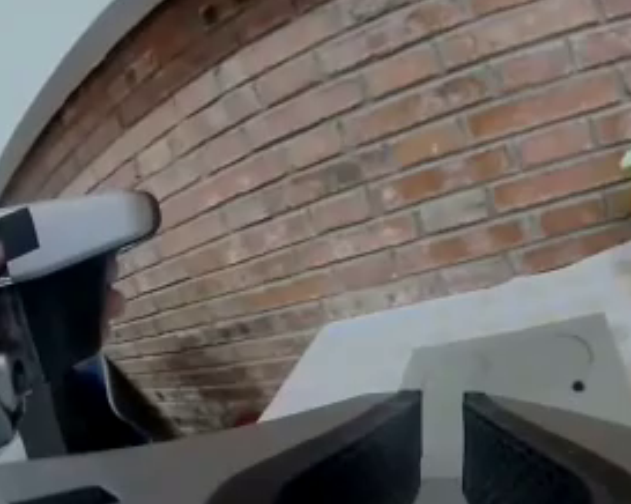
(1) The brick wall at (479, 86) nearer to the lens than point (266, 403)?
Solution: Yes
